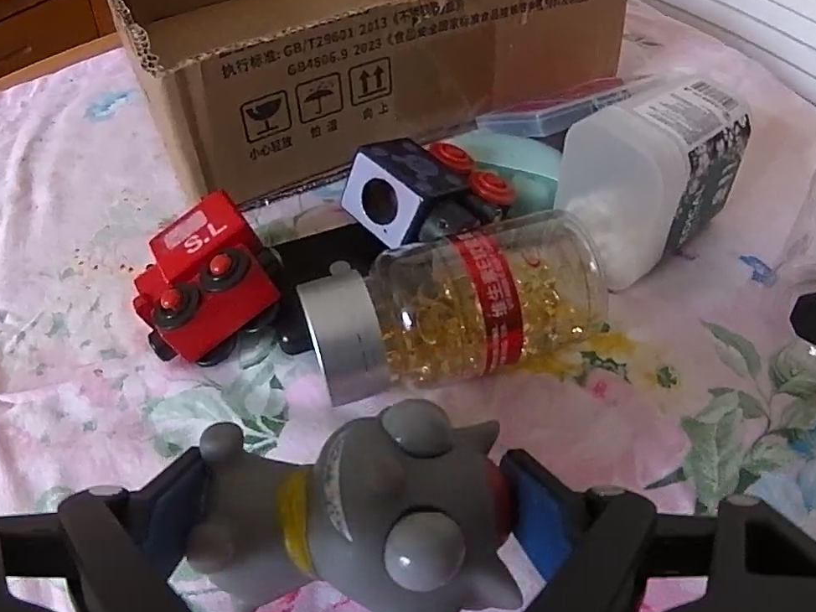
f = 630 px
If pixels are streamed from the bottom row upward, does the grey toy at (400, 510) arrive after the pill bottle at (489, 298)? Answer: no
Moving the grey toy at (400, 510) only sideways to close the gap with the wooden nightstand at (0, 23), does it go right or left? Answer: left
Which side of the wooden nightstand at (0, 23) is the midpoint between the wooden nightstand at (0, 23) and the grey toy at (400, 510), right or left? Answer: right
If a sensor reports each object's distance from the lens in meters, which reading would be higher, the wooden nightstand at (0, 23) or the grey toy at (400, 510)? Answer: the wooden nightstand
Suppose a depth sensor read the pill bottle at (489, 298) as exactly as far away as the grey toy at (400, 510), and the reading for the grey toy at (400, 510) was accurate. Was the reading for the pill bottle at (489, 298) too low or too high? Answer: too low
